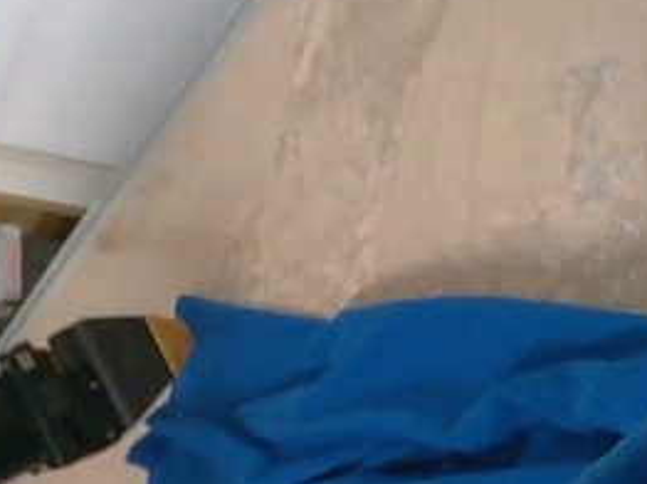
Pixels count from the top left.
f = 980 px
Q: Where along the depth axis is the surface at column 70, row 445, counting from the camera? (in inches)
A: Approximately 18.1 inches.
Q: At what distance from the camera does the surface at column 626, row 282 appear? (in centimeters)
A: The depth is 33.7 centimeters.
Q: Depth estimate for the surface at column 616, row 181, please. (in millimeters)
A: That's 348 millimeters.
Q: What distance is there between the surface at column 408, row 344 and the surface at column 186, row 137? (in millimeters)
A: Close to 300 millimeters.
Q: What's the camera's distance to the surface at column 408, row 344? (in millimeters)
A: Approximately 397 millimeters.
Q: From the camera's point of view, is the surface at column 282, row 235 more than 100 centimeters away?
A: Nope
